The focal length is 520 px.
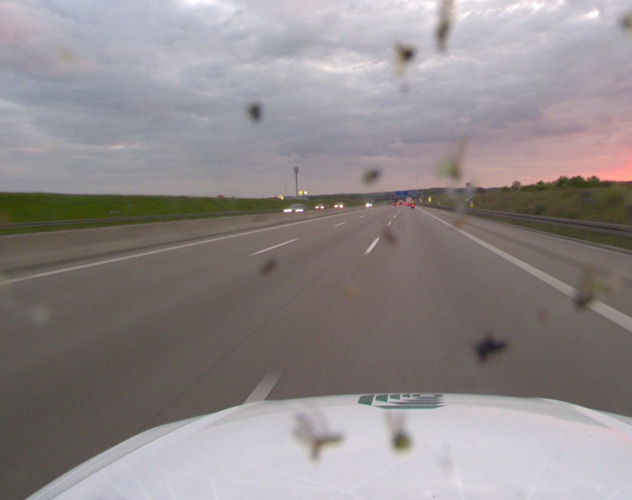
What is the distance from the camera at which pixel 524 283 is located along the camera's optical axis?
8756mm

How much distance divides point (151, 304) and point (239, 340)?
305cm

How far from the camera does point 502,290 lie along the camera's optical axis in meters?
8.13

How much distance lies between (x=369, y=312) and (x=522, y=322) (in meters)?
2.02

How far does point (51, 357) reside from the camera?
583 cm

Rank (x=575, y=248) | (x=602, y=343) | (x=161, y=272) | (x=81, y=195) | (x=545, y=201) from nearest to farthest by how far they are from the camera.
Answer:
(x=602, y=343) → (x=161, y=272) → (x=575, y=248) → (x=545, y=201) → (x=81, y=195)

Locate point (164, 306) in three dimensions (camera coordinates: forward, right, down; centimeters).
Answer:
(833, -217, 79)

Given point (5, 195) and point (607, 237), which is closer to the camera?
point (607, 237)

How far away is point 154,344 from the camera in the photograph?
6.08 m

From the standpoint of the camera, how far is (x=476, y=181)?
59343mm

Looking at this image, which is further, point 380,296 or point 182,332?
point 380,296

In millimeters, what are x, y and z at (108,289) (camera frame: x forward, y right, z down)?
(10178, -3631, 662)

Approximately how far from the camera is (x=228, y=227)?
2883 centimetres

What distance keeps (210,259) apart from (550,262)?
8.92m

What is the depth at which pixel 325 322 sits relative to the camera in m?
6.66

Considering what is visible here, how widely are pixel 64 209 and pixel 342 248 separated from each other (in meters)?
44.7

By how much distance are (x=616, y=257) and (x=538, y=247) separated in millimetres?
3239

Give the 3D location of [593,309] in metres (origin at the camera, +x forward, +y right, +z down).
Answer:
(6.53, 3.71, 0.79)

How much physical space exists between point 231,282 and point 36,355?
15.2 feet

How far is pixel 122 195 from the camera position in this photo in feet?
223

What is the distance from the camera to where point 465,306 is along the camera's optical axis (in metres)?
7.16

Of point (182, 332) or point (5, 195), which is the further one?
point (5, 195)

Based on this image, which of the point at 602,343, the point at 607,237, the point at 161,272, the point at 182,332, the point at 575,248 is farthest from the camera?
the point at 607,237
